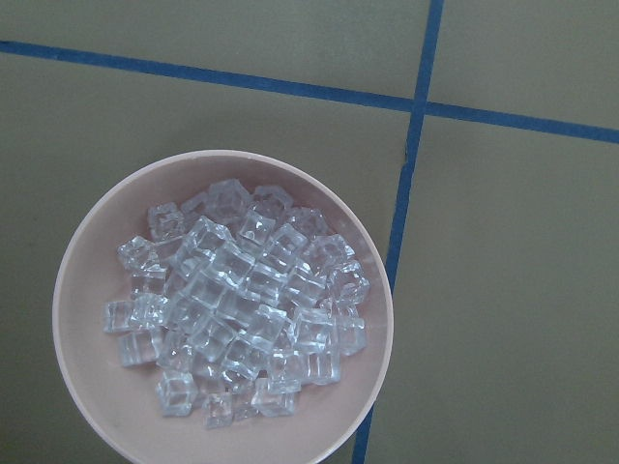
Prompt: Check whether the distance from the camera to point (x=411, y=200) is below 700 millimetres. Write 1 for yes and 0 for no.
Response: 1

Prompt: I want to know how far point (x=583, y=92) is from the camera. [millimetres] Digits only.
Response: 339

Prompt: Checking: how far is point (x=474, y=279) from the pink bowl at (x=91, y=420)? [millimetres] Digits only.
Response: 282

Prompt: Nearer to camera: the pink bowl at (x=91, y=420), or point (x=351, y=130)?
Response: pink bowl at (x=91, y=420)

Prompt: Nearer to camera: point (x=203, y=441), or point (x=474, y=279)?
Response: point (x=203, y=441)

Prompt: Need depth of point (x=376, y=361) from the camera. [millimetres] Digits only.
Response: 269

